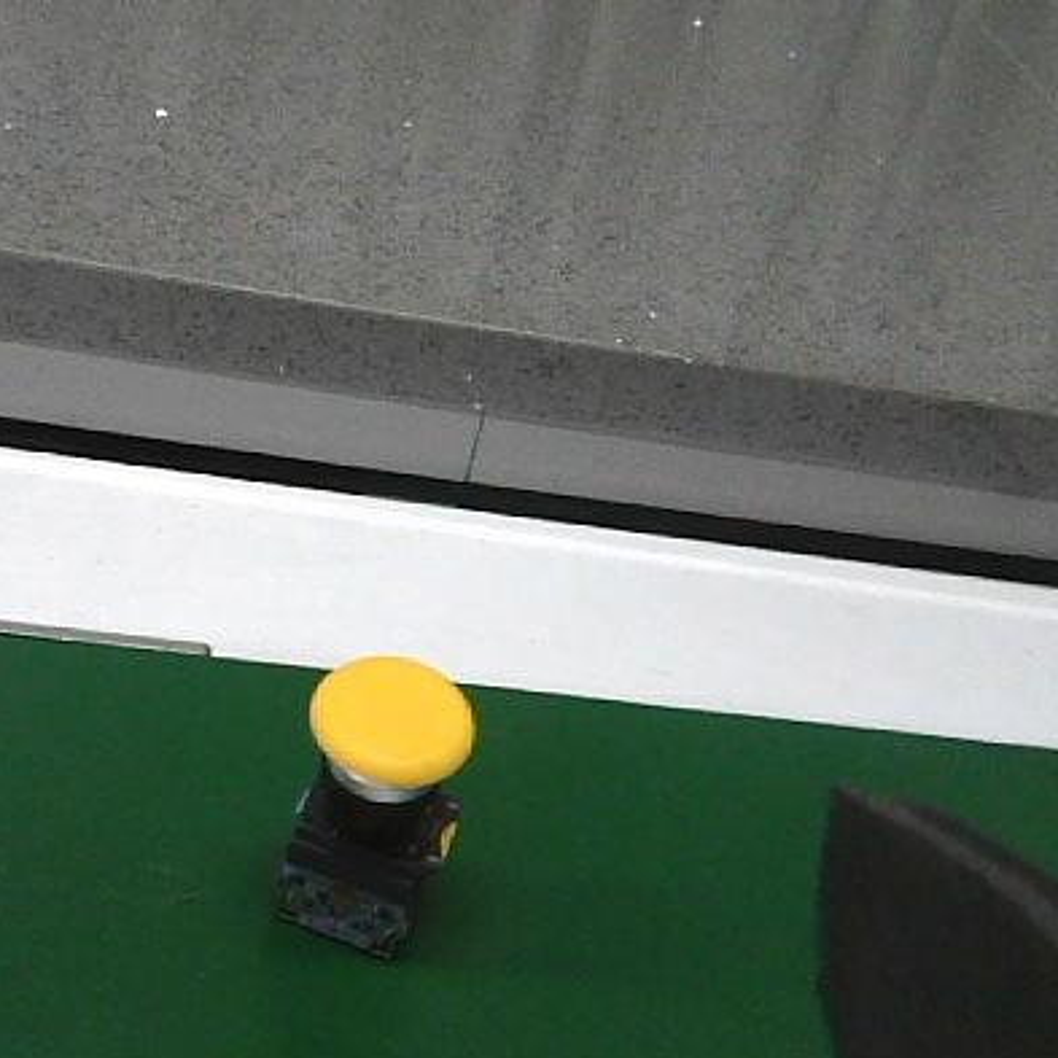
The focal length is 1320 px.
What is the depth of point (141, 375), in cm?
57.2
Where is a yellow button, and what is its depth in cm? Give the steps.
Location: (391, 720)
Endpoints: (319, 684), (466, 757)
Span in the image = √((466 − 319)² + (757 − 684)²) = 164 px
Physical span ≈ 3.8 cm
Depth = focal length × physical span ÷ span in the image = 1320 × 3.8 ÷ 164 = 30.6 cm
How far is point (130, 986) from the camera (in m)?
0.329
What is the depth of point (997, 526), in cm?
61.4
